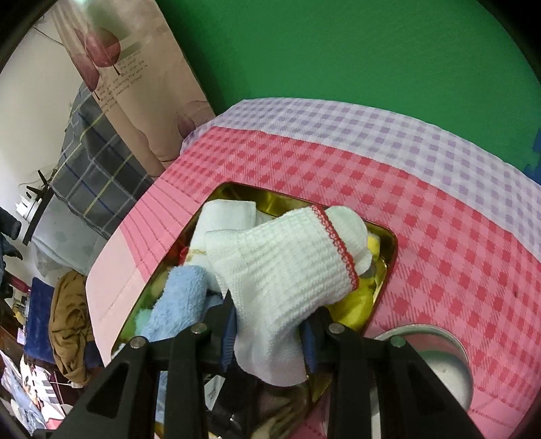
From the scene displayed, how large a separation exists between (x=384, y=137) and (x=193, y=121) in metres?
0.483

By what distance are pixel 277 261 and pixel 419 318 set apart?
129 mm

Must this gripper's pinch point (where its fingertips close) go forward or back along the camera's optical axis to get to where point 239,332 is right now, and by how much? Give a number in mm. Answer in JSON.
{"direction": "back", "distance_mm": 40}

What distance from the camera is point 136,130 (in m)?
0.404

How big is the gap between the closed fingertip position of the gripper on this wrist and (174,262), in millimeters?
104

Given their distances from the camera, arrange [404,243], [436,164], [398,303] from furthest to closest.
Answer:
[436,164] > [404,243] > [398,303]

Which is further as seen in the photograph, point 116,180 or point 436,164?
point 116,180

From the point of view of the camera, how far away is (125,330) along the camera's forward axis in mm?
154

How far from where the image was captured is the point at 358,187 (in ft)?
0.663

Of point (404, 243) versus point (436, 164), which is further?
point (436, 164)

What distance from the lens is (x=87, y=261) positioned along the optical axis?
641 millimetres

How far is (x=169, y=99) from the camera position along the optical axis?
40.7cm

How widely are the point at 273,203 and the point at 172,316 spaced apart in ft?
0.394

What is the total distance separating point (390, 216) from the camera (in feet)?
0.567

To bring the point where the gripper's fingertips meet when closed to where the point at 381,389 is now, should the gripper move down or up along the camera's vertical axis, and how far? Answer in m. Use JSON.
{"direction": "down", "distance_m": 0.022}

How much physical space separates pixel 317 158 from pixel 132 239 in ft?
1.037

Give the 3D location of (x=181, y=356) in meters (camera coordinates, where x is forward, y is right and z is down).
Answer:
(0.058, -0.029, 0.042)

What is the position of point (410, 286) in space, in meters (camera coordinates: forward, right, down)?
(0.136, 0.116, 0.044)

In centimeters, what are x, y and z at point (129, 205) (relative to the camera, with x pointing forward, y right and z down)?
(66.2, -51.7, -10.1)

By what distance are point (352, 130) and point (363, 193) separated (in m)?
0.120

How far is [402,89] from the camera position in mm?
204

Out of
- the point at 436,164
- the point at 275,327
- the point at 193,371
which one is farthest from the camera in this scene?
the point at 436,164

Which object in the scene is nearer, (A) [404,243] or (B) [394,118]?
(A) [404,243]

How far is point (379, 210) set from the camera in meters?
0.180

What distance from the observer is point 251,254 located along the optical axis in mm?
99

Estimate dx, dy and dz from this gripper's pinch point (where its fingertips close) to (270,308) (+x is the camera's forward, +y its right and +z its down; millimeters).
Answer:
(-45, 0, -4)

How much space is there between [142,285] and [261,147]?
0.862 ft
